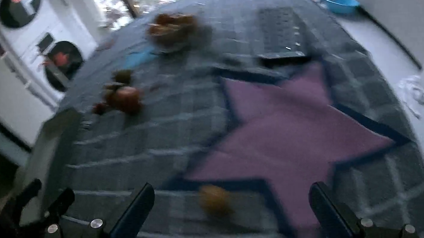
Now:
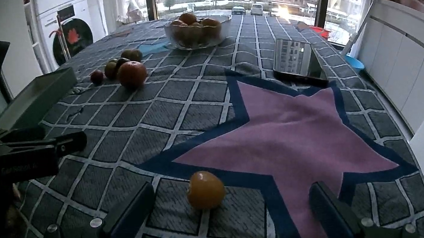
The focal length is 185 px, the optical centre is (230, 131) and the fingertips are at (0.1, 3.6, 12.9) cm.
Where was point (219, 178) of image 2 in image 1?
[224, 188]
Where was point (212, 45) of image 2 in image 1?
[194, 39]
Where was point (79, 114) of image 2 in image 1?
[96, 150]
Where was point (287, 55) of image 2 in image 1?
[270, 31]
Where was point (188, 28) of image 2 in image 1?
[165, 34]
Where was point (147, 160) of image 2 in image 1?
[164, 182]
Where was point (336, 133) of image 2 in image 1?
[326, 119]
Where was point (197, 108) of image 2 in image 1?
[194, 121]
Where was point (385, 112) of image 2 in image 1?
[376, 77]
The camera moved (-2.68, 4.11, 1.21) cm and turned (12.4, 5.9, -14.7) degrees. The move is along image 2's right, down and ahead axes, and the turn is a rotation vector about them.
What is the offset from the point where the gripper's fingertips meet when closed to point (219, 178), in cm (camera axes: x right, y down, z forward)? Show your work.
Same point in image 1: (224, 188)
Lens distortion: small
With the camera's turn undone = (224, 188) rotated by (-12.4, -5.9, 14.7) degrees = (182, 230)
Disparity in y = 230 - 178 = 52 px
Pixels from centre = 230 - 131 = 99 px
Depth = (focal length * move down - pixels from centre * move ahead) / disparity = (185 * 4.11 - 99 * 1.21) / 52 = (760.35 - 119.79) / 52 = 640.56 / 52 = 12.3 cm
Right of the camera = (x - centre x) * depth / focal length = (219 - 230) * 12.3 / 185 = -0.7 cm
Down from the camera = (y - centre y) * depth / focal length = (178 - 131) * 12.3 / 185 = 3.1 cm
From the fingertips = (right, down, depth) - fingertips = (-0.7, 3.1, 12.3) - (0.1, 3.6, 12.9) = (-0.8, -0.5, -0.6) cm
Between the fingers? yes
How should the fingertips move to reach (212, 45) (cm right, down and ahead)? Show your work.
Same point in image 1: (194, 39)
Lens distortion: too large to triangulate
Depth: about 30.2 cm
Right of the camera: about -3.2 cm
Down from the camera: about -15.3 cm
From the fingertips = (right, down, depth) - fingertips = (-3.2, -15.3, 30.2) - (0.1, 3.6, 12.9) = (-3.3, -18.9, 17.3) cm
Between the fingers? no
